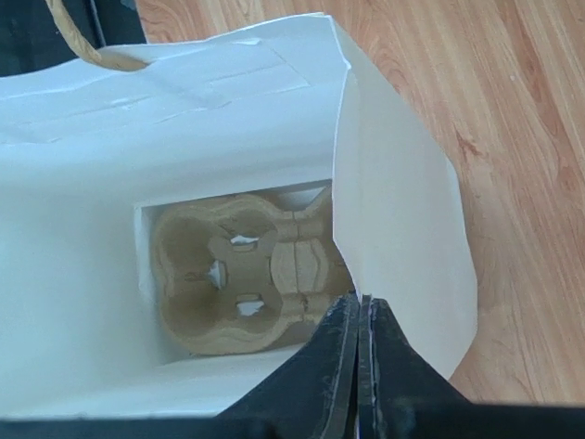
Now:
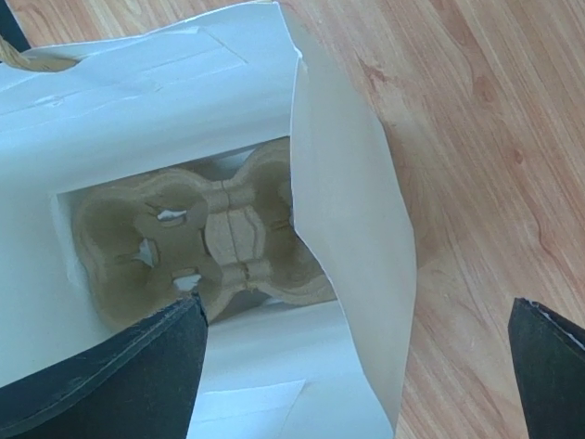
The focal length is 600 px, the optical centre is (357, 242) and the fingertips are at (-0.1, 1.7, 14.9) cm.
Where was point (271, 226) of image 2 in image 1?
[334, 262]
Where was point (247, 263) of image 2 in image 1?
[307, 295]
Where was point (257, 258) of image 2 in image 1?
[317, 291]
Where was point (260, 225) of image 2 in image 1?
[325, 260]
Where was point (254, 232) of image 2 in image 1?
[318, 266]
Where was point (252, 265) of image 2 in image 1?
[312, 298]
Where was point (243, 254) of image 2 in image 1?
[304, 286]
